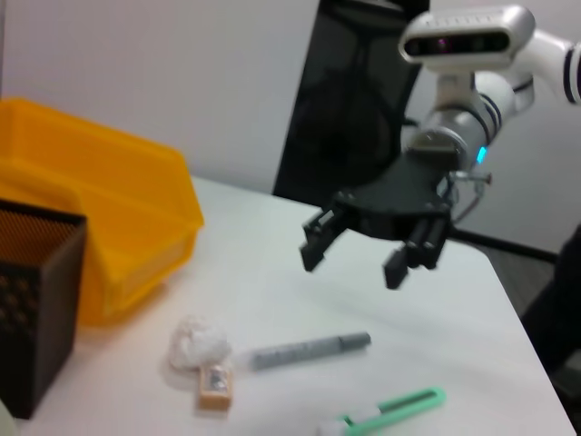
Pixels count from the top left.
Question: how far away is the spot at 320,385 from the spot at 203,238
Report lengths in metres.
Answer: Best guess: 0.312 m.

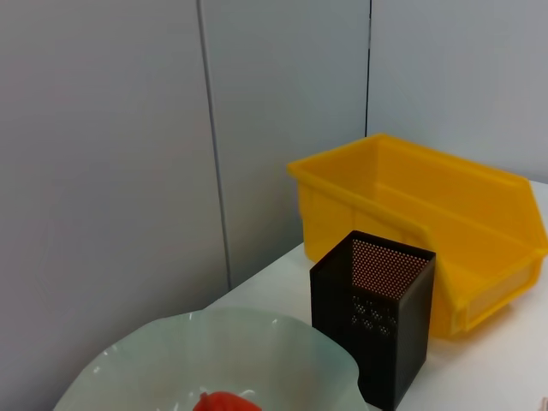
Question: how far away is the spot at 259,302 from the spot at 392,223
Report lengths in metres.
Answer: Best guess: 0.167 m.

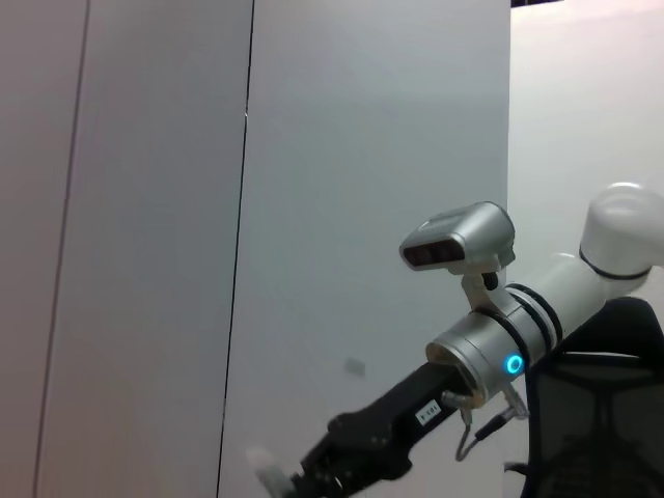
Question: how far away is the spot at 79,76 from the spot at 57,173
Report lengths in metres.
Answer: Best guess: 0.104 m.

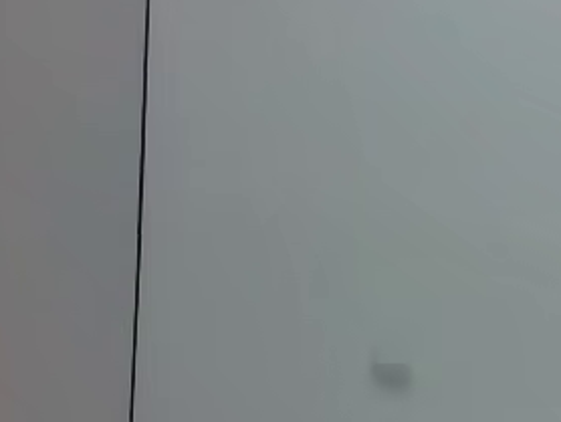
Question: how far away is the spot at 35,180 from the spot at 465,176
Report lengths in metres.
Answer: Best guess: 0.289 m.

